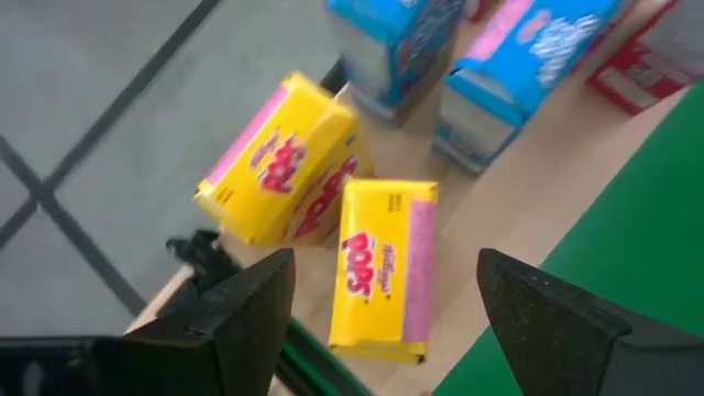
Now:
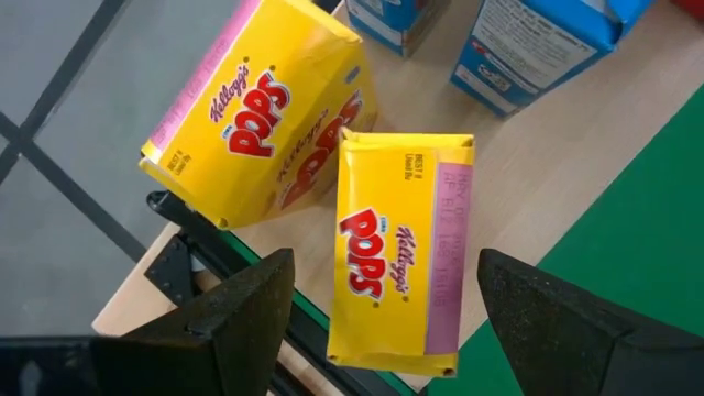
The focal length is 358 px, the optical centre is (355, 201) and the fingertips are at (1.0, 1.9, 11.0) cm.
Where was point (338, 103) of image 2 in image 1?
[339, 160]
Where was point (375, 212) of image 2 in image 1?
[367, 234]
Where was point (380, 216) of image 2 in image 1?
[370, 236]
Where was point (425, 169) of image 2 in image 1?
[402, 205]
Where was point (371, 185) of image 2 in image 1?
[365, 215]
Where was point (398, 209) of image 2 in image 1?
[384, 232]
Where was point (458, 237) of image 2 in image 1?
[426, 253]
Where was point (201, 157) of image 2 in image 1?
[241, 192]
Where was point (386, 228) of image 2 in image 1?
[375, 245]
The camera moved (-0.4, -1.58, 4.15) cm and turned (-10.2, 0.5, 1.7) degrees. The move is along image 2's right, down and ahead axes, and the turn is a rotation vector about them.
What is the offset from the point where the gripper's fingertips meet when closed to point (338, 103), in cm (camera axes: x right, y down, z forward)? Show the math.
Same point in image 1: (339, 160)
Lens distortion: small
With the camera's turn undone = (339, 160) rotated by (10.2, -0.5, -1.7) degrees = (333, 94)
Parallax in y = 94 - 103 = -9 px, too small to triangulate
Depth: about 12.9 cm
Right of the camera = (x - centre x) * depth / focal length = (338 - 355) * 12.9 / 358 = -0.6 cm
Down from the camera = (y - centre y) * depth / focal length = (103 - 201) * 12.9 / 358 = -3.5 cm
From the fingertips = (right, down, depth) - fingertips = (-0.6, -3.5, 12.9) - (1.0, 1.9, 11.0) = (-1.6, -5.4, 1.9) cm
Between the fingers? no
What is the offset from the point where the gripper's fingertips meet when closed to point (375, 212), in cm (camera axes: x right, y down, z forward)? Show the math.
Same point in image 1: (367, 234)
Lens distortion: small
With the camera's turn undone = (367, 234) rotated by (10.2, -0.5, -1.7) degrees = (364, 170)
Parallax in y = 170 - 212 = -42 px
Pixels from centre = 170 - 201 = -31 px
Depth = (focal length * move down - pixels from centre * move ahead) / parallax = (358 * (-1.58) - (-31) * 4.15) / (-42) = (-565.64 - (-128.65)) / (-42) = -436.99 / (-42) = 10.4 cm
Right of the camera = (x - centre x) * depth / focal length = (375 - 355) * 10.4 / 358 = 0.6 cm
Down from the camera = (y - centre y) * depth / focal length = (212 - 201) * 10.4 / 358 = 0.3 cm
From the fingertips = (right, down, depth) - fingertips = (0.6, 0.3, 10.4) - (1.0, 1.9, 11.0) = (-0.4, -1.6, -0.6) cm
Between the fingers? maybe
